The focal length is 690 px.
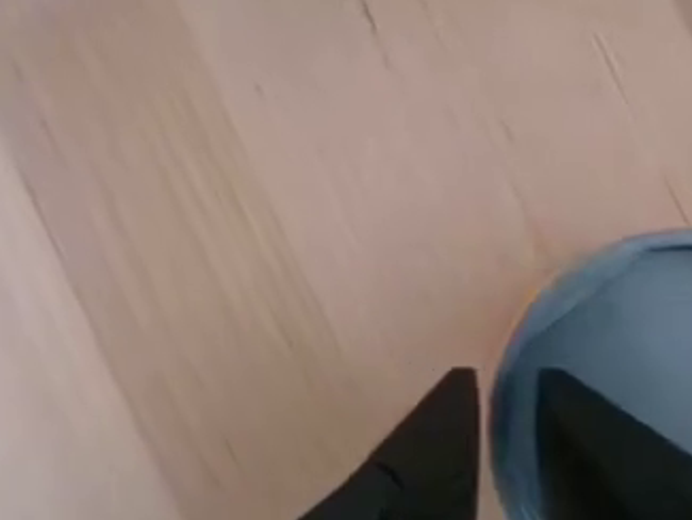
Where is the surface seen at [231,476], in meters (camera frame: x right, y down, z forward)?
(-0.024, 0.046, 0.152)

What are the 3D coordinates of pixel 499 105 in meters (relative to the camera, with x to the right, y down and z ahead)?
(0.032, -0.032, 0.144)

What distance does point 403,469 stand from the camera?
0.226 feet

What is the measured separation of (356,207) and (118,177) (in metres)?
0.052

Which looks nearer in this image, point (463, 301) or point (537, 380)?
point (537, 380)

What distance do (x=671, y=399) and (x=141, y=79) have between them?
0.412 feet

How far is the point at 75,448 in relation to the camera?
15.9cm

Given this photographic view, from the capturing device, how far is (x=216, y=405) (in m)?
0.153

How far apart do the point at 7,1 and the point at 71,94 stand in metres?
0.026

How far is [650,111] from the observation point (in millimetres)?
137

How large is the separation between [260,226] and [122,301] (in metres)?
0.034

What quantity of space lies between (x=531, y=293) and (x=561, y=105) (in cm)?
4.0

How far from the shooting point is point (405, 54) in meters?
0.148

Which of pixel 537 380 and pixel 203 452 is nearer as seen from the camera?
pixel 537 380

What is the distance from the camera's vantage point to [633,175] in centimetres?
13.8

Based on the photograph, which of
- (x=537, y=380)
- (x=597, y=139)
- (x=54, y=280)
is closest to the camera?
(x=537, y=380)

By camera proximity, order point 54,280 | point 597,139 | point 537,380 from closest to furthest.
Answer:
1. point 537,380
2. point 597,139
3. point 54,280

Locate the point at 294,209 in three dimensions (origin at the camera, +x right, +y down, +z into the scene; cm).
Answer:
(-1.0, -1.1, 15.2)

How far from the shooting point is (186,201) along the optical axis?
15.6cm

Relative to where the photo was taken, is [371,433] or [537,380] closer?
[537,380]

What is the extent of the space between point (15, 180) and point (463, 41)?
0.102 meters

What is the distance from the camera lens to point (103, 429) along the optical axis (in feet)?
0.519

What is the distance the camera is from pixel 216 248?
15.5cm
